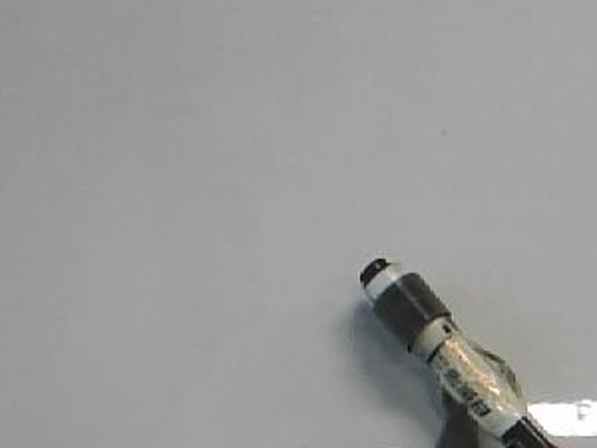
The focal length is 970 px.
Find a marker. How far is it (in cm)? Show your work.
Pixel: (410, 311)
Edges: (480, 426), (519, 389)
Span in the image = √((519 − 480)² + (426 − 389)²) = 54 px
Real span ≈ 2.0 cm
Distance = focal length × real span ÷ span in the image = 970 × 2.0 ÷ 54 = 35.9 cm
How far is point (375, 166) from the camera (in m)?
0.391
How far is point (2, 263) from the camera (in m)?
0.382
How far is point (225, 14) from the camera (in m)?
0.403
